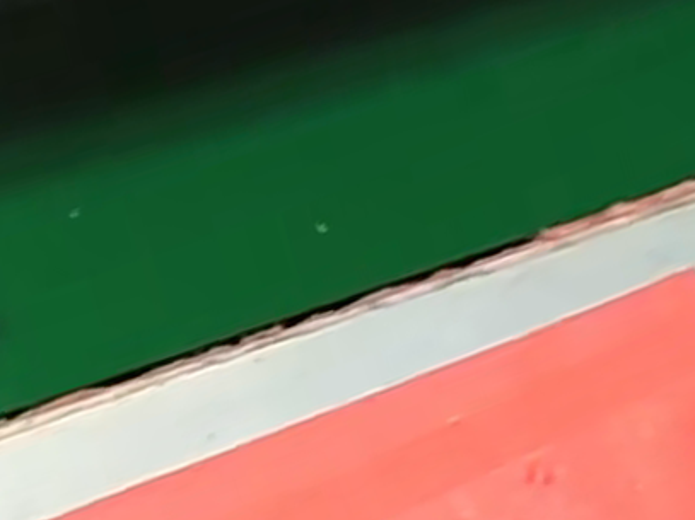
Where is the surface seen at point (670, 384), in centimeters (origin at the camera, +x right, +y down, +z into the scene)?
(10.3, 4.1, 41.9)

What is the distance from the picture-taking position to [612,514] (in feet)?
1.267

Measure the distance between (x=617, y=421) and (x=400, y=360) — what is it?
0.231 feet

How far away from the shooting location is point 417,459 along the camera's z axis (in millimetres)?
386

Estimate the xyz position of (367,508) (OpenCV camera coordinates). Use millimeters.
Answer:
(6, 74, 374)

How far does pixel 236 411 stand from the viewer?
1.291 ft

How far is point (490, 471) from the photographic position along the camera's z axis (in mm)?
388

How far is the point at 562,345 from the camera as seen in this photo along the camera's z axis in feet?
1.377

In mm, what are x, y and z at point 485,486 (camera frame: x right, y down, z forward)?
(42, 69, 386)

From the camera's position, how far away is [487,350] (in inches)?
16.36

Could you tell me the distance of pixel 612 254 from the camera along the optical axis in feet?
1.475

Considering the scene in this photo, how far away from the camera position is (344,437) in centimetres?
38.9

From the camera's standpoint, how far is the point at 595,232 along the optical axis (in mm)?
461

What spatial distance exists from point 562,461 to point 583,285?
0.069 metres
